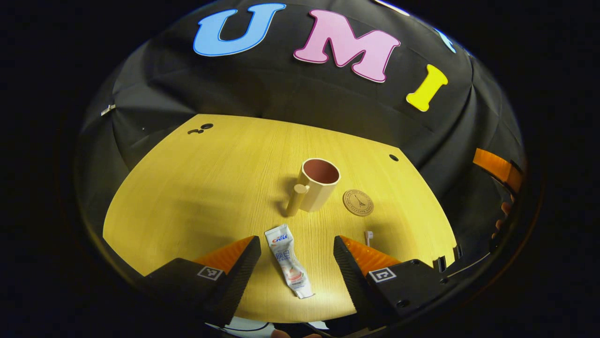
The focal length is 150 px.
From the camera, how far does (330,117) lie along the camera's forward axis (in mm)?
584

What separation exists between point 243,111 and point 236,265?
2.125ft

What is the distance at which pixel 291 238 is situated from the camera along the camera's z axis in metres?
0.242

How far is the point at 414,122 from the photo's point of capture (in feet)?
1.686

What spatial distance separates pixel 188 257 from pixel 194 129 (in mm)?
506

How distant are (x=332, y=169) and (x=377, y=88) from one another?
447 millimetres

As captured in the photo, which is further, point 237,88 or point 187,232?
point 237,88

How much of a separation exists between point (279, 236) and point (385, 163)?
20.12 inches

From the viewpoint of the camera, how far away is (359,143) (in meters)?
0.609

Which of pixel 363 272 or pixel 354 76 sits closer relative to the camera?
pixel 363 272

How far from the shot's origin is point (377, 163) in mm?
522

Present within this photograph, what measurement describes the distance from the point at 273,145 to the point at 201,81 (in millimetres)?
458

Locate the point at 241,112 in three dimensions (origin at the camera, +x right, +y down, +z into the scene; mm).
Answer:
(-252, -307, 572)

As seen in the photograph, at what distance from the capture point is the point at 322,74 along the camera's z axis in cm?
41.2

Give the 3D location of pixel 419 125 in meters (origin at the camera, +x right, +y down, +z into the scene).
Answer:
(0.585, -0.269, 0.520)

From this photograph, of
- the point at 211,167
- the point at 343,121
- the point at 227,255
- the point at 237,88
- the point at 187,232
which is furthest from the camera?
the point at 343,121

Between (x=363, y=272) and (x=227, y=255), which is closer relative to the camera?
(x=363, y=272)

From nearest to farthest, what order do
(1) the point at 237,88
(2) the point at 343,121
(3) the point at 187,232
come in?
(3) the point at 187,232, (1) the point at 237,88, (2) the point at 343,121

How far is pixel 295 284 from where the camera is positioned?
0.175 m

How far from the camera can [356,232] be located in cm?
29.2

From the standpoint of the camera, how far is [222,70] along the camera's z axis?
1.231ft

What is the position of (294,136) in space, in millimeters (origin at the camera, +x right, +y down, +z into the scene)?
(-17, -155, 532)

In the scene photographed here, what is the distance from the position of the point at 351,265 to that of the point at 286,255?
0.155 metres
